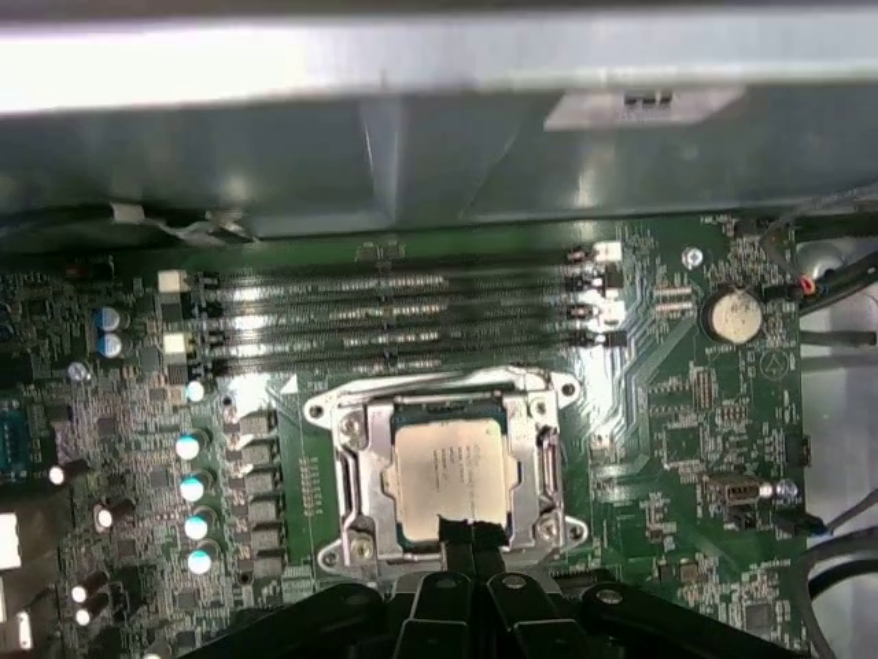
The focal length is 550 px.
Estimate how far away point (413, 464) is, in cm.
19.9
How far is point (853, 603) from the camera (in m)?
0.240
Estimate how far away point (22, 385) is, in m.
0.191
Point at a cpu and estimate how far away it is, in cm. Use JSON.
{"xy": [452, 466], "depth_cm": 20.0}
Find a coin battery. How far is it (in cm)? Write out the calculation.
Position in the image: (731, 316)
Opposite edges: (701, 307), (764, 323)
Apparent size = √((764 − 701)² + (323 − 307)²) = 65 px
Real size ≈ 2.5 cm
Depth = focal length × real size / apparent size = 550 × 2.5 / 65 = 21.2 cm
